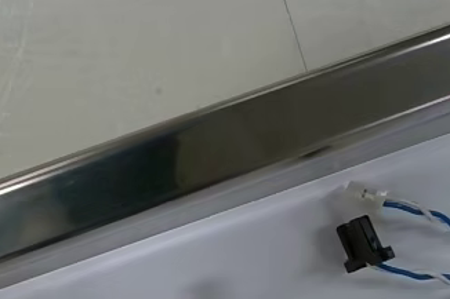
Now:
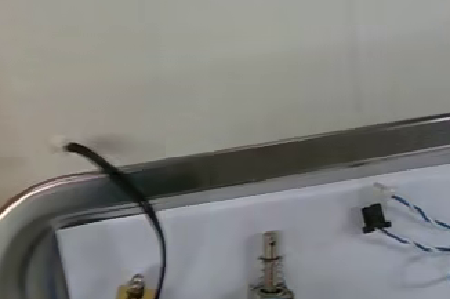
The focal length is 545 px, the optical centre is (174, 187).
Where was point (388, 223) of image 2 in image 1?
[388, 251]
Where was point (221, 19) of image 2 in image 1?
out of view
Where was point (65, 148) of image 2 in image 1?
out of view
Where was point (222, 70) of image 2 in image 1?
[29, 32]
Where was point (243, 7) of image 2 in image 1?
out of view
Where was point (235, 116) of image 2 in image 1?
[70, 109]
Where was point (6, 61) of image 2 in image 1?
out of view
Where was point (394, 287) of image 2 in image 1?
out of view
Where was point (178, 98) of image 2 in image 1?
out of view
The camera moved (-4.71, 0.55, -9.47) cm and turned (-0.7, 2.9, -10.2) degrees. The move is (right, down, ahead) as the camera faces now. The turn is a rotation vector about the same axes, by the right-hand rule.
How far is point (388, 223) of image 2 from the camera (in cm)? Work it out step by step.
Match in image 1: (388, 251)
Lens distortion: small
Corrected for the turn = (388, 251) rotated by (0.7, -2.9, 10.2) degrees = (343, 277)
Disparity in y = 277 - 223 = 54 px
Pixels from centre = 277 - 187 = 90 px
Depth = (focal length × move down - pixels from centre × move ahead) / disparity = (545 × 0.55 - 90 × (-9.47)) / 54 = (299.75 - (-852.3)) / 54 = 1152.05 / 54 = 21.3 cm
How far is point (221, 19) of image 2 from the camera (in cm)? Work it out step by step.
Match in image 1: out of view, so can't triangulate
Depth by eye ≈ 20.1 cm
